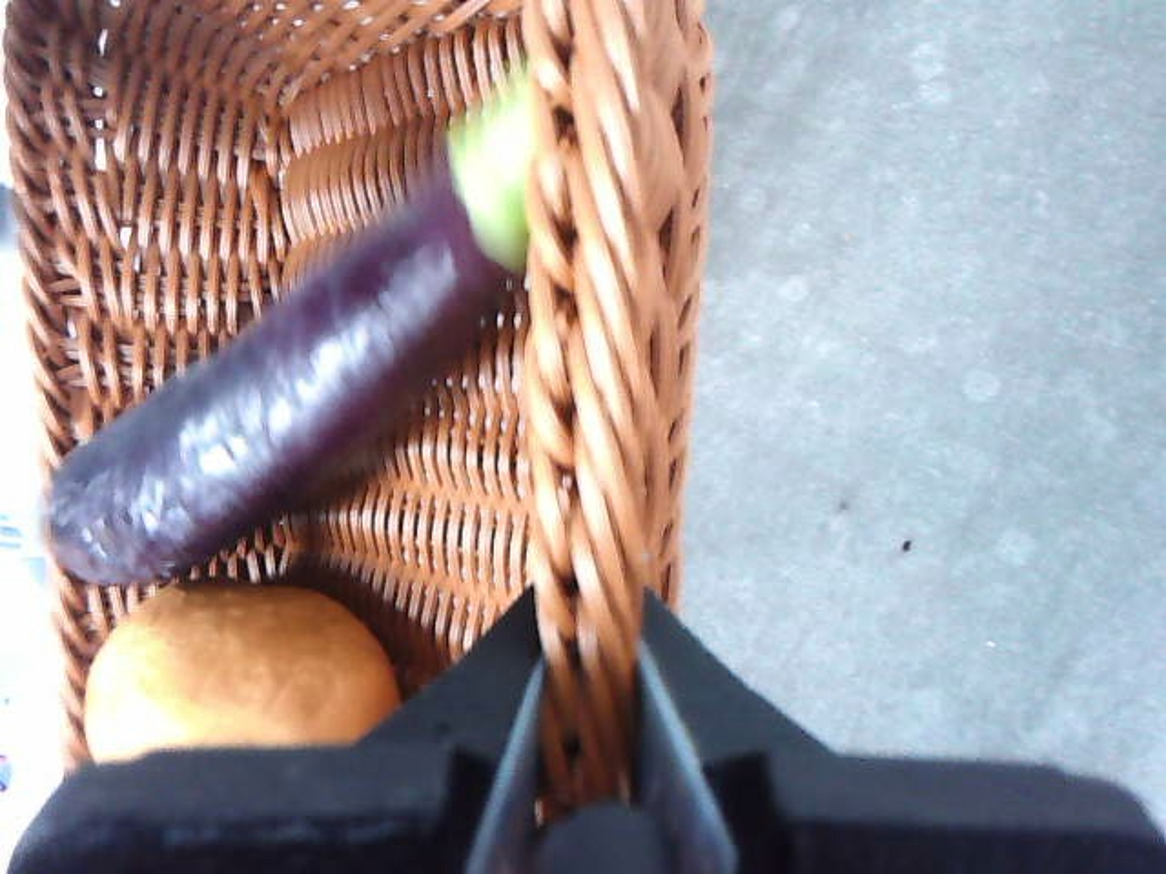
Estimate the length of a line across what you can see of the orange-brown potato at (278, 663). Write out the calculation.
True size ~ 6.4 cm
Opposite edges: (88, 678), (387, 655)
Size in pixels = sqrt((387 - 88)**2 + (678 - 655)**2) = 300 px
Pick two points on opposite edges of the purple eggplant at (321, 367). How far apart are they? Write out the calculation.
True size ~ 3.4 cm
Opposite edges: (271, 308), (378, 434)
Size in pixels = sqrt((378 - 271)**2 + (434 - 308)**2) = 165 px
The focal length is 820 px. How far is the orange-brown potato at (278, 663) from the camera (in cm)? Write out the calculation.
Depth = focal length * true size / size in pixels = 820 * 6.4 / 300 = 17.5 cm
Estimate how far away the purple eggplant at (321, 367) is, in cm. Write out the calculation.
Depth = focal length * true size / size in pixels = 820 * 3.4 / 165 = 16.9 cm
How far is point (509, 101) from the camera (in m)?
0.146
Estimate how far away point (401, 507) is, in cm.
19.4
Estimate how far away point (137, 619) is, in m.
0.190
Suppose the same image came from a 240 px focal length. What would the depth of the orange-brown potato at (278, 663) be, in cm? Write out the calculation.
Depth = focal length * true size / size in pixels = 240 * 6.4 / 300 = 5.1 cm
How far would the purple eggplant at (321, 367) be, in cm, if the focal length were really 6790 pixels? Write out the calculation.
Depth = focal length * true size / size in pixels = 6790 * 3.4 / 165 = 139.9 cm
